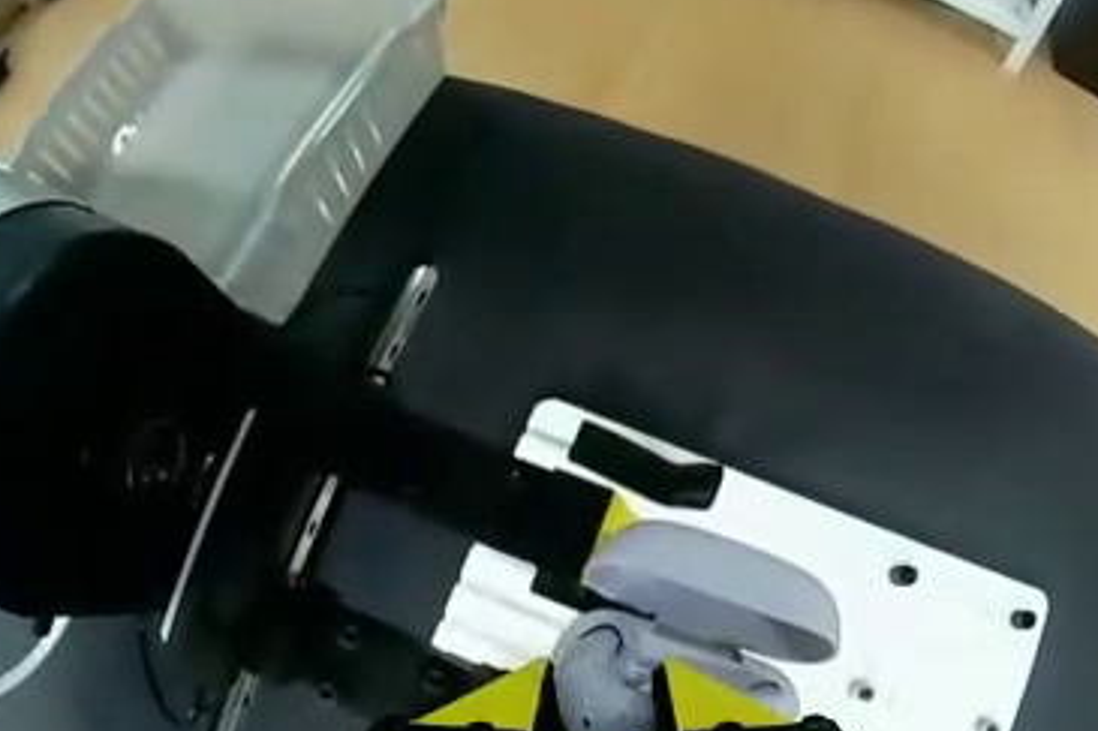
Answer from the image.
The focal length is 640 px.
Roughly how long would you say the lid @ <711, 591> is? Along its longest axis, the lid @ <711, 591> measures 1.9 inches.
